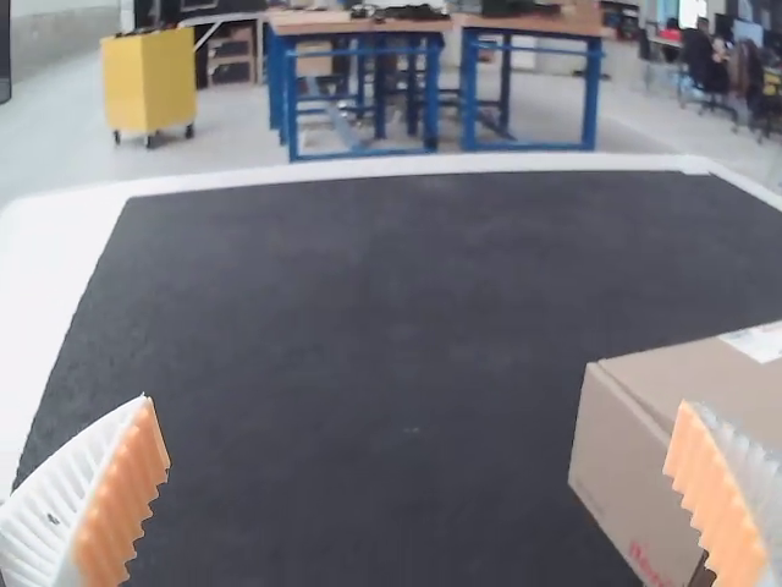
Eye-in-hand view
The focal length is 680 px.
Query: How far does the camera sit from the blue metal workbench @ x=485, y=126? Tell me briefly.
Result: The depth is 4212 mm.
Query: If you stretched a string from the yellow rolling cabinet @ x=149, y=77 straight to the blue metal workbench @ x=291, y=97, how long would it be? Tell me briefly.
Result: That's roughly 1883 mm.
